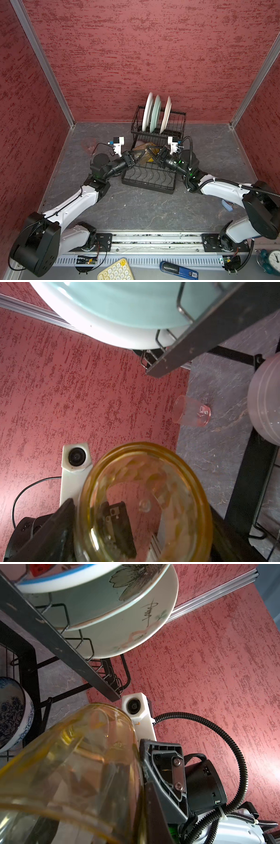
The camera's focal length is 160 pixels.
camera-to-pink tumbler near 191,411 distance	18 in
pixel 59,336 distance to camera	25 in
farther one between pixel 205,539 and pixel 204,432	pixel 204,432
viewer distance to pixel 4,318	24 in
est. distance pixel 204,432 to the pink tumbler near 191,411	3 in
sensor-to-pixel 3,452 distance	22 in
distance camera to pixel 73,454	8 in
